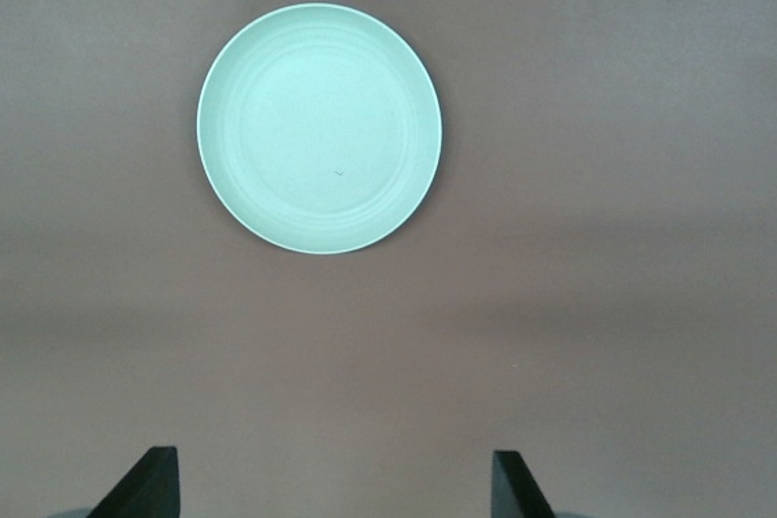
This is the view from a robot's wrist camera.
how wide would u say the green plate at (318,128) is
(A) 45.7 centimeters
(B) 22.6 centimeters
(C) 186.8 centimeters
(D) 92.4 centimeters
B
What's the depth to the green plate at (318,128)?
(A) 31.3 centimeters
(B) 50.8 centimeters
B
